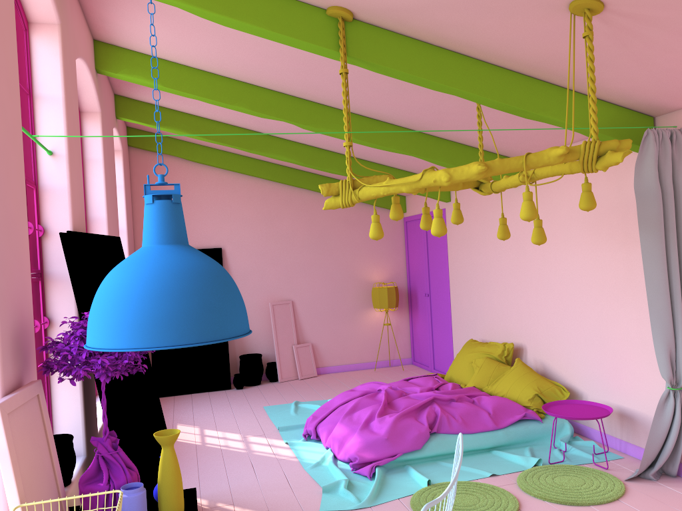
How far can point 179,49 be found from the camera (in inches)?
213

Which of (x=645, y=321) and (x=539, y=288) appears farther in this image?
(x=539, y=288)

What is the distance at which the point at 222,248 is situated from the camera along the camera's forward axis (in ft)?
31.2

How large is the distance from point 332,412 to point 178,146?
16.6 feet

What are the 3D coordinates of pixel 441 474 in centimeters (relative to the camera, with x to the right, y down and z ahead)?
(88, 184, 513)

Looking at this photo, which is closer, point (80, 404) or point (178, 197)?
point (178, 197)

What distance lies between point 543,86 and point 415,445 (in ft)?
10.7

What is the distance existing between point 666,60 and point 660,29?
1.37 feet

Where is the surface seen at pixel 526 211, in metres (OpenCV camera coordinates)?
(1.07, -0.30, 3.42)

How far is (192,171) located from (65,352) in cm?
735

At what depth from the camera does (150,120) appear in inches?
293

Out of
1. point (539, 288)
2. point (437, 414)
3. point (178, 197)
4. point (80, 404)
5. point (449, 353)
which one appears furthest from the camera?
point (449, 353)

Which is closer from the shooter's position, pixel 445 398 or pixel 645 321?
pixel 645 321

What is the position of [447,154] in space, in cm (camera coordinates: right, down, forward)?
(118, -119, 653)

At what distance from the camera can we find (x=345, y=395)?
6.63 metres

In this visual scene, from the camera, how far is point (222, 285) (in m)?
1.85

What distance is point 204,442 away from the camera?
21.1 feet

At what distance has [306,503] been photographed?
4.68 m

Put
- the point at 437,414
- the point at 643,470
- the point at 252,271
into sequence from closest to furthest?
the point at 643,470 < the point at 437,414 < the point at 252,271

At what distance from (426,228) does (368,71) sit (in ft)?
5.30

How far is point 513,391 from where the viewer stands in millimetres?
6174

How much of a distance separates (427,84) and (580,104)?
1.27 metres

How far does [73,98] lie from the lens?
424 centimetres
